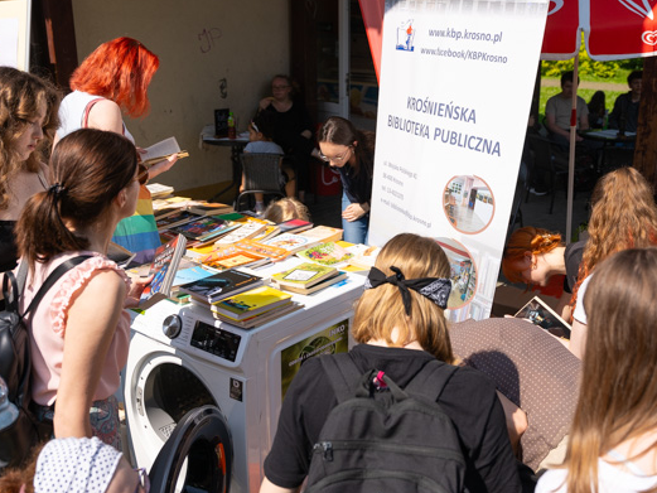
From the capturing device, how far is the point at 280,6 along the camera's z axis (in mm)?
7796

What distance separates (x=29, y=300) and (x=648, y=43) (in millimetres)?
3297

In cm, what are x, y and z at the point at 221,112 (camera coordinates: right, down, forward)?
(-117, -148, 733)

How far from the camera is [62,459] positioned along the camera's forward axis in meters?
1.48

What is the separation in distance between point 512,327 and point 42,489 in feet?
4.74

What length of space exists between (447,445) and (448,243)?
1.89 meters

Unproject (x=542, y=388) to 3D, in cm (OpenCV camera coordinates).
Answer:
(69, 46, 203)

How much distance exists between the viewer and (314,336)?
263 cm

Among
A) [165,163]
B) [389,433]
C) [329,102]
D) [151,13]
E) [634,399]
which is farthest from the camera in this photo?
[329,102]

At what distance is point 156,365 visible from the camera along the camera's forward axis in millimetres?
2689

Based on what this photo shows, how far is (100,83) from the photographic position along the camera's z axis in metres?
3.11

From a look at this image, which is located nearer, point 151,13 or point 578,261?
point 578,261

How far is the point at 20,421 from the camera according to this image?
1.94 metres

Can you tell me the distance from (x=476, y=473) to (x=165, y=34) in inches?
249

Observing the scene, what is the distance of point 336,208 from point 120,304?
6071 millimetres

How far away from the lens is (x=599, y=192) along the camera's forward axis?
2.79 metres

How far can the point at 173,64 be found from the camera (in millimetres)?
6981

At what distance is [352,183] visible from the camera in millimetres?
4595

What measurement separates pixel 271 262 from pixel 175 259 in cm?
74

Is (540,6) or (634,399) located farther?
(540,6)

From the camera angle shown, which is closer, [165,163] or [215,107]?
[165,163]

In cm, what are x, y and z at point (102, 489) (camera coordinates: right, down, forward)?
(-49, 53, 149)

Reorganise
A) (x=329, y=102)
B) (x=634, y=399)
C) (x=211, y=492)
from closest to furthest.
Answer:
(x=634, y=399)
(x=211, y=492)
(x=329, y=102)
